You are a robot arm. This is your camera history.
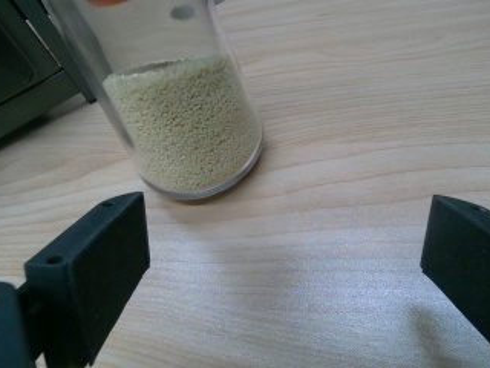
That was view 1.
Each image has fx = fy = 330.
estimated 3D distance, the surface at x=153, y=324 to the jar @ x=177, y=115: 8.3 centimeters
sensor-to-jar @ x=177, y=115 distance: 13.5 centimeters
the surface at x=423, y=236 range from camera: 12.7 centimeters
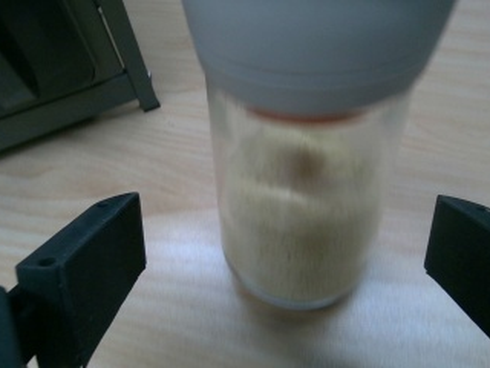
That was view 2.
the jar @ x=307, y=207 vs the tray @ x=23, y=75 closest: the jar
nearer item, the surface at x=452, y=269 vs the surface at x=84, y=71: the surface at x=452, y=269
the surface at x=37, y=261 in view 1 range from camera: 6.2 centimeters
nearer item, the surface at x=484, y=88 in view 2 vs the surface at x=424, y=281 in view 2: the surface at x=424, y=281 in view 2
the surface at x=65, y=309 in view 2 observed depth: 6.2 centimeters
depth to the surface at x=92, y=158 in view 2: 21.9 centimeters
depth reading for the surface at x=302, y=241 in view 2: 11.4 centimeters
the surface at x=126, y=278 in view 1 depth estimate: 8.4 centimeters
